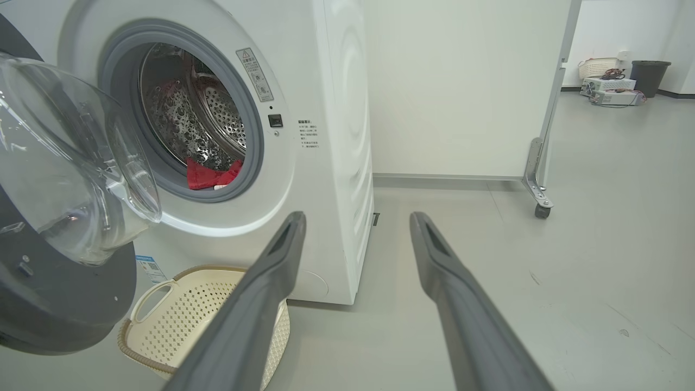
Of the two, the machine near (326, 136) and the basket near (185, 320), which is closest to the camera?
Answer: The machine.
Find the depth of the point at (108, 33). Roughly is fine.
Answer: 38 centimeters.
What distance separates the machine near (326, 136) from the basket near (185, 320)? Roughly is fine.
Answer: 49 centimeters.
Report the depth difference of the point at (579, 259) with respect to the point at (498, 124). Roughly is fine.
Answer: -19 centimeters.
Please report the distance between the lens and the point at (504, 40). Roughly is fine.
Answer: 71 centimeters.
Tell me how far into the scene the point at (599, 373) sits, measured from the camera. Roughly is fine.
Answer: 42 centimeters.
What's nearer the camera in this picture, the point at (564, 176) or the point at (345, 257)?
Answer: The point at (345, 257).
